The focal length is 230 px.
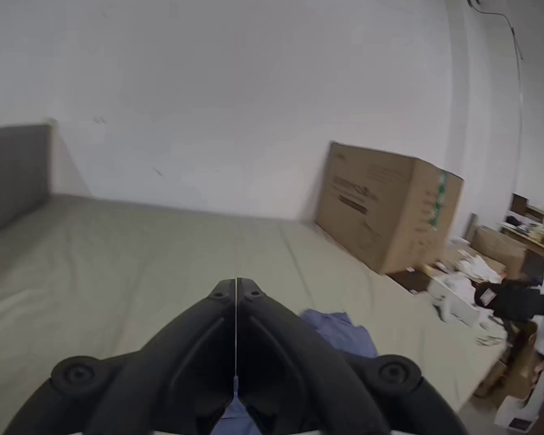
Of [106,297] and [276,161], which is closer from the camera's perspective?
[106,297]

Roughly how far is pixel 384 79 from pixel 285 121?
851mm

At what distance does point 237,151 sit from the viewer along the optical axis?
1103 mm

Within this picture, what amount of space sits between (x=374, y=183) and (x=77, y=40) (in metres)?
1.596

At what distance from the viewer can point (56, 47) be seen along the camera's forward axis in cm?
53.5

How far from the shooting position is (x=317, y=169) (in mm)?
1312

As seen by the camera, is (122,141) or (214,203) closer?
(122,141)

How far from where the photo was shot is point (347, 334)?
1.780ft

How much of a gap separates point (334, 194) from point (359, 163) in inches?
9.67

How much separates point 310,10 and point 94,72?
123.4 centimetres

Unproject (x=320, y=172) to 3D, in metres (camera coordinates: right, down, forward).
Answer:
(0.294, -0.260, 1.328)

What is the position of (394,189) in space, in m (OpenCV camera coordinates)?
(0.515, -0.102, 0.880)

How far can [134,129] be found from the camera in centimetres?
87.6

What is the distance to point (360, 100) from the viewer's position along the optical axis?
1261mm

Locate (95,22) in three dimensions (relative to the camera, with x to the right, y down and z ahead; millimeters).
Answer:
(-815, -925, 575)

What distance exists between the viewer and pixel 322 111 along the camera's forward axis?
3.917 ft

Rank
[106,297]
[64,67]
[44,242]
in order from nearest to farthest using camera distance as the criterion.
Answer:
[106,297] < [44,242] < [64,67]

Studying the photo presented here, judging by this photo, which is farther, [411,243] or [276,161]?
[276,161]

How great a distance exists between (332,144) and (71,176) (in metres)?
1.450

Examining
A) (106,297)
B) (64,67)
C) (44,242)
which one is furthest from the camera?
(64,67)

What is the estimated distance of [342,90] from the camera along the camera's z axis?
47.00 inches

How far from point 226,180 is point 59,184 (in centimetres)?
89.9

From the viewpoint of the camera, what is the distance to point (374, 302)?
70.9 cm
